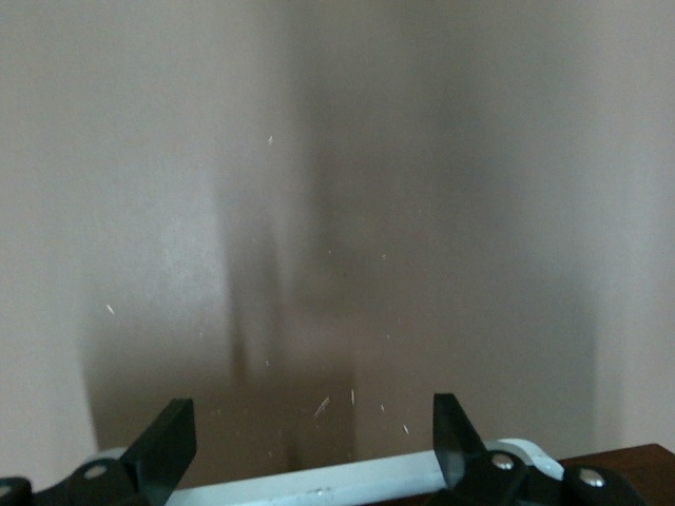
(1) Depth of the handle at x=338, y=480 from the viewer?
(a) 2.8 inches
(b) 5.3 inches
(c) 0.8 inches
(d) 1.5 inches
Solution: (b) 5.3 inches
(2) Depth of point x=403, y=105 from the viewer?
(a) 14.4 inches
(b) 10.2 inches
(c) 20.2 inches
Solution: (b) 10.2 inches
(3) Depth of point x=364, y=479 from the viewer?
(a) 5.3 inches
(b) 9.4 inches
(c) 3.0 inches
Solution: (a) 5.3 inches
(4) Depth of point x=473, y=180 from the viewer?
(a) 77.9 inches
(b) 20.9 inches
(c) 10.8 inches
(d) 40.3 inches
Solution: (c) 10.8 inches
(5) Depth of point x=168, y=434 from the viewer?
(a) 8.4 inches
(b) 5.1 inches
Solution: (b) 5.1 inches
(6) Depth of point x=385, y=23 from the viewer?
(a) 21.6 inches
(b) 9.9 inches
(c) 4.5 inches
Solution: (b) 9.9 inches
